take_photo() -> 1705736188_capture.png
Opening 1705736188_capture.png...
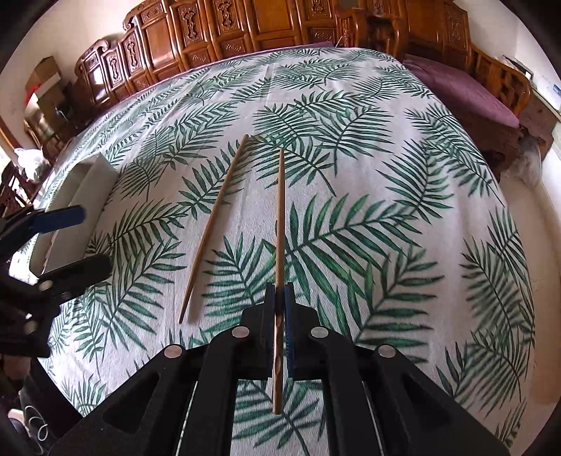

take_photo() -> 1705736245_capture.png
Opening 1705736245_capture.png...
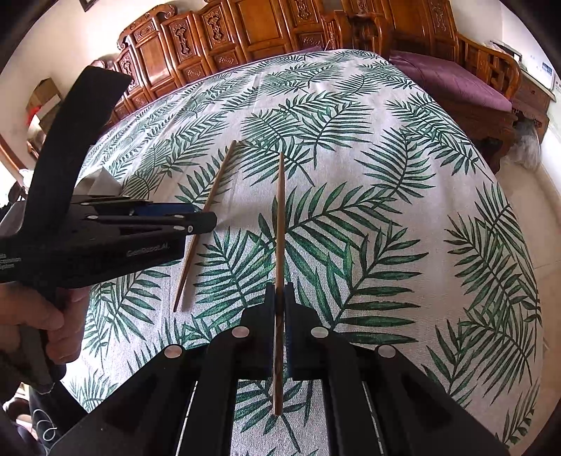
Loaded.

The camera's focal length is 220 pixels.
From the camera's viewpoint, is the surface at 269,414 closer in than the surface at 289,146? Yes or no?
yes
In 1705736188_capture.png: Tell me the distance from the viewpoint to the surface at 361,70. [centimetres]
30.8
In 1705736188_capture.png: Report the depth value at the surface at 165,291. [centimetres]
16.0
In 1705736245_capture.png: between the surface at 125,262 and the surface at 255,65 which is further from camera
surface at 255,65
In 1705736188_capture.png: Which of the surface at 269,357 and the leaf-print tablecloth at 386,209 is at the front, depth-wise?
surface at 269,357
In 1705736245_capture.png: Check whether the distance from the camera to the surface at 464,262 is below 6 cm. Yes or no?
no
